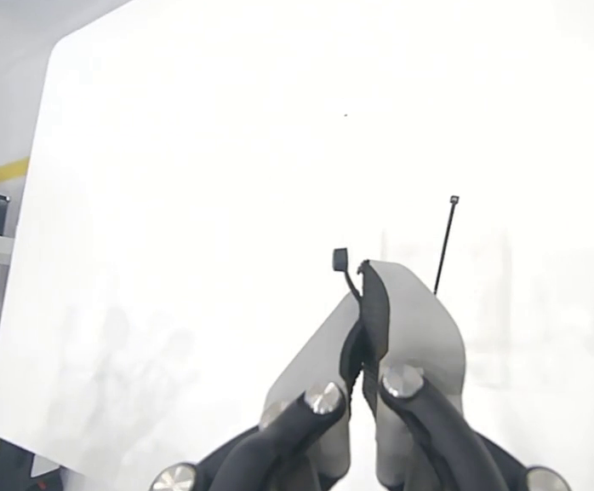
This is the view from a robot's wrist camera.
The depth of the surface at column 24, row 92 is 2327 millimeters.
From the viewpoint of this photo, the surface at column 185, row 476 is 68 millimeters away.
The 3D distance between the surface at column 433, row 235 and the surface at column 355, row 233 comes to 63 millimeters.
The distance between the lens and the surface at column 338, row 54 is 347 millimeters.
